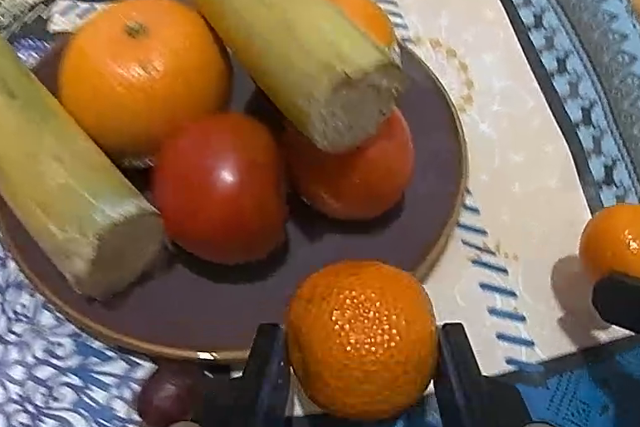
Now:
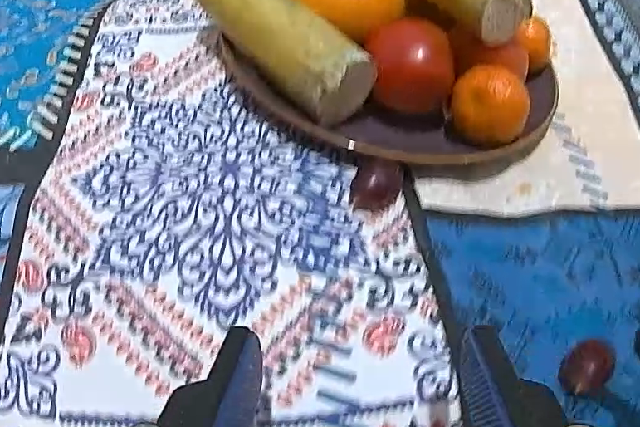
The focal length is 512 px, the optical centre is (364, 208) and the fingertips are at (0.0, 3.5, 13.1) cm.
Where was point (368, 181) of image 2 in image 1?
[158, 392]
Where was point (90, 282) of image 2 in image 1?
out of view
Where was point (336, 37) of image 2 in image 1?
[92, 177]
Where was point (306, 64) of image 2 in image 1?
[49, 226]
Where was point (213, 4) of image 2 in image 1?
out of view
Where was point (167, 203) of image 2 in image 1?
out of view
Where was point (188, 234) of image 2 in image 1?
out of view
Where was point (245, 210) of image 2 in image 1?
out of view
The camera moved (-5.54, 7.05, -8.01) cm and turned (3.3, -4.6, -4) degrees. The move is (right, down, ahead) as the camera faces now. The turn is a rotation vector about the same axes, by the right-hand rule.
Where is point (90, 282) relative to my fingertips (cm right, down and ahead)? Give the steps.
Same point in image 1: out of view, so can't triangulate
Depth by eye: about 17.2 cm
Right of the camera: about -10.4 cm
Down from the camera: about 2.8 cm
Offset = (right, down, depth) - fingertips = (-10.4, 2.8, 17.2) - (0.0, 3.5, 13.1) = (-10.4, -0.7, 4.1) cm
Between the fingers? no
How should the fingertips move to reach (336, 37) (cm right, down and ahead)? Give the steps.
Same point in image 1: (92, 177)
Lens distortion: too large to triangulate
Depth by eye: about 22.0 cm
Right of the camera: about -1.3 cm
Down from the camera: about -7.7 cm
Offset = (right, down, depth) - fingertips = (-1.3, -7.7, 22.0) - (0.0, 3.5, 13.1) = (-1.3, -11.2, 8.9) cm
Between the fingers? no
